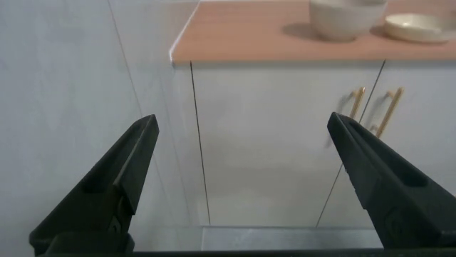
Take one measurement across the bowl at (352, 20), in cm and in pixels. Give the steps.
Physical size ≈ 12.2 cm
Edge pixels: (310, 20), (377, 20)
Size in the image = 377 - 310 = 67 px
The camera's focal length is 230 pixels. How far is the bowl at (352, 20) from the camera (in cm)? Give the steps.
Distance from the camera = focal length · physical size / size in the image = 230 · 12.2 / 67 = 41.9 cm
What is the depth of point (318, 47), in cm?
44.1
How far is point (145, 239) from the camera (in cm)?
30.9
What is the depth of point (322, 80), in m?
0.467
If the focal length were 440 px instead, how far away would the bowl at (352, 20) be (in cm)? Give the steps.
Distance from the camera = focal length · physical size / size in the image = 440 · 12.2 / 67 = 80.1 cm
